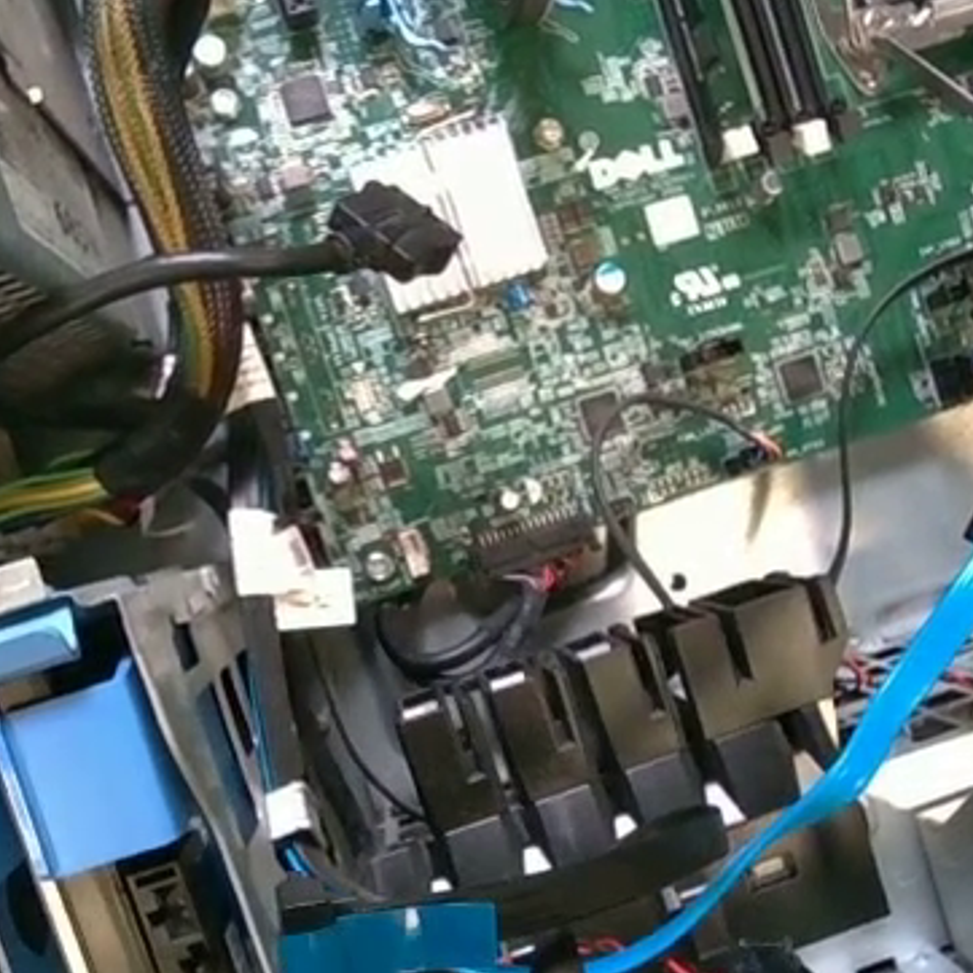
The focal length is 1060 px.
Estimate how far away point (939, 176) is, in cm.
30.4
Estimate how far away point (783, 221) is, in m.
0.301
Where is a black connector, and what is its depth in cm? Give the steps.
Pixel: (391, 232)
Opposite edges: (342, 201), (437, 272)
Apparent size = √((437 - 342)² + (272 - 201)²) = 119 px
True size ≈ 2.5 cm
Depth = focal length × true size / apparent size = 1060 × 2.5 / 119 = 22.3 cm
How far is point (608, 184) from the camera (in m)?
0.296
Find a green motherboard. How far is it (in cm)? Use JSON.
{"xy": [694, 278], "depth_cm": 29.9}
